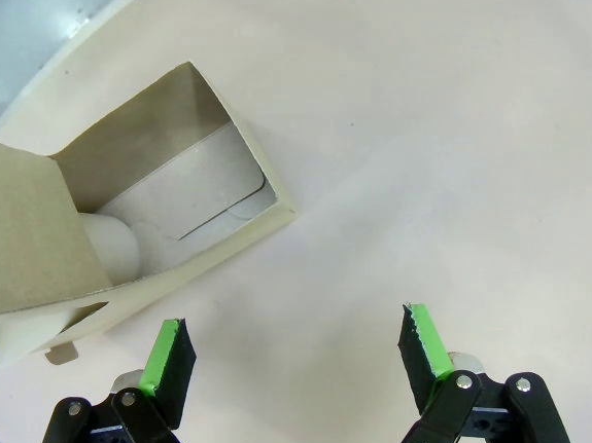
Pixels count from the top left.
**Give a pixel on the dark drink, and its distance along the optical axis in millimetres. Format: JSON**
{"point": null, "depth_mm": null}

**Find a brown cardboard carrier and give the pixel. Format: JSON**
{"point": [166, 156]}

